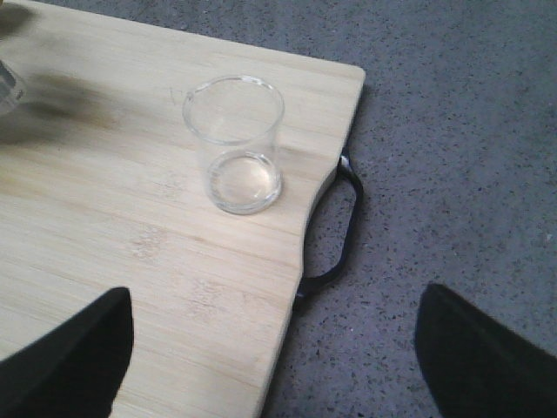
| farther one between the point at <261, 326> and the point at <512, 402> | The point at <261, 326>. |
| more remote of the point at <43, 104> and the point at <490, 270> | The point at <43, 104>. |
| the point at <374, 320> z-depth | 22 cm. |
| distance camera to the point at <2, 187> | 25 cm. |
| viewer distance to the point at <80, 362> | 9 cm. |
| d(the point at <374, 320>, the point at <2, 187>) | 22 cm. |
| the point at <80, 362> to the point at <43, 104> straight line | 26 cm. |
| distance the point at <490, 270> to the point at <261, 326> | 13 cm. |
